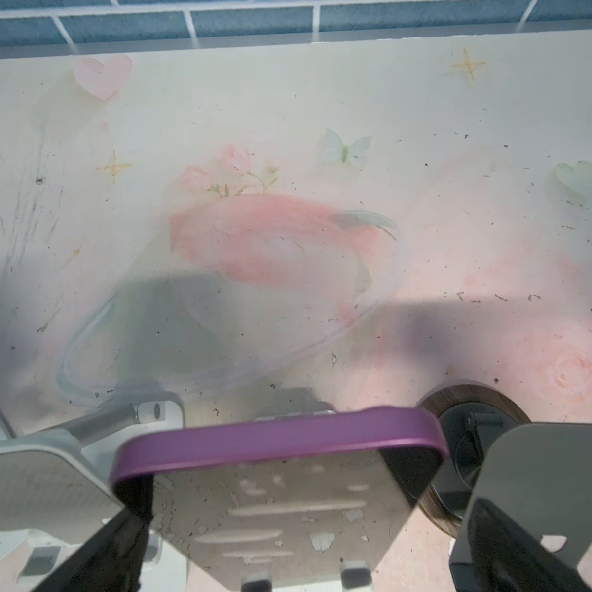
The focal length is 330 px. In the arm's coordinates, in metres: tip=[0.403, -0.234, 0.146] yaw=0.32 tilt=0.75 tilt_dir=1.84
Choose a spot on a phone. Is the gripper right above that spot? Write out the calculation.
Phone: at (280, 436)
Spot straight below the gripper: (307, 505)
Error right in the image ≈ -0.007 m
Error up in the image ≈ 0.019 m
Image right, in the arm's axes = (cos(yaw), sin(yaw)) = (cos(0.32), sin(0.32)) = (0.949, 0.315)
Image up, in the arm's axes = (-sin(yaw), cos(yaw)) = (-0.315, 0.949)
Move = error right * image right + error up * image up = -0.007 * (0.949, 0.315) + 0.019 * (-0.315, 0.949) = (-0.013, 0.016) m
Goal = tip + move = (0.403, -0.234) + (-0.013, 0.016) = (0.390, -0.218) m
Distance to move = sqrt((-0.013)^2 + 0.016^2) = 0.021 m
Lined up (within 0.02 m)? 0.021 >= 0.02, so no
